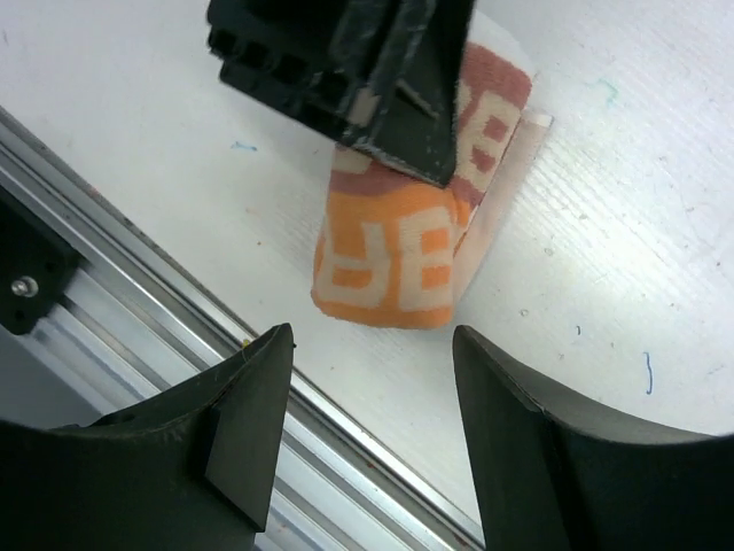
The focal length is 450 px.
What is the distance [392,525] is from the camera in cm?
27.9

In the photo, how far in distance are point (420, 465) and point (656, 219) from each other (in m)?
0.19

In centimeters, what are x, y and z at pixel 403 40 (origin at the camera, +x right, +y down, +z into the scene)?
(0.7, -6.7, 12.4)

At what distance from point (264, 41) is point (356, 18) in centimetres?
3.1

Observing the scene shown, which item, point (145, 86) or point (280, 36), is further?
point (145, 86)

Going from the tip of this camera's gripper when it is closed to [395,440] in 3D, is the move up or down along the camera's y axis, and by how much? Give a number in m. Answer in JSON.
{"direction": "down", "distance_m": 0.077}

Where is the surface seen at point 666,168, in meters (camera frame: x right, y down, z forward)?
(0.148, -0.058, 0.227)

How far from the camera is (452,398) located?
263 mm

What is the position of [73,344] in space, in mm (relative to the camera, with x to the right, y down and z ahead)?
(-199, 41, 293)

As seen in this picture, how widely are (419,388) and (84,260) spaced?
22.6cm

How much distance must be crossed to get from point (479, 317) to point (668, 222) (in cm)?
10.8

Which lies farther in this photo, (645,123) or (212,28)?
(645,123)

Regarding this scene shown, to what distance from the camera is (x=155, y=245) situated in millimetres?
279

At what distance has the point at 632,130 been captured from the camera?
8.94 inches

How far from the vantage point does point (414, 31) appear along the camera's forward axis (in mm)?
126

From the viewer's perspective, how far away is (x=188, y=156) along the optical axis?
0.873ft

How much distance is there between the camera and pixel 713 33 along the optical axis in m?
0.21

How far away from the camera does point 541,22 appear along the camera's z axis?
0.742 ft

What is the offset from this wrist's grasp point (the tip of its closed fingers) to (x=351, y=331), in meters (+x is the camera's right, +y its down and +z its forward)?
(-0.013, 0.011, 0.117)

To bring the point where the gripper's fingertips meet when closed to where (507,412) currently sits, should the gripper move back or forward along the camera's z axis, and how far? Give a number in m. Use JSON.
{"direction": "back", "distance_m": 0.060}

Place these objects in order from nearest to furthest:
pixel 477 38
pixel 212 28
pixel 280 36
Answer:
pixel 280 36
pixel 212 28
pixel 477 38

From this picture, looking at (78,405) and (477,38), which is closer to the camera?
(477,38)

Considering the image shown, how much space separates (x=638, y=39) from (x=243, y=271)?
0.24 metres

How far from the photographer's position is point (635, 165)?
22.9cm

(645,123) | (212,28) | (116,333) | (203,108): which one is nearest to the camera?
(212,28)

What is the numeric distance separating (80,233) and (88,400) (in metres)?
0.11

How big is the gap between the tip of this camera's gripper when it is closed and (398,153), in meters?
0.07
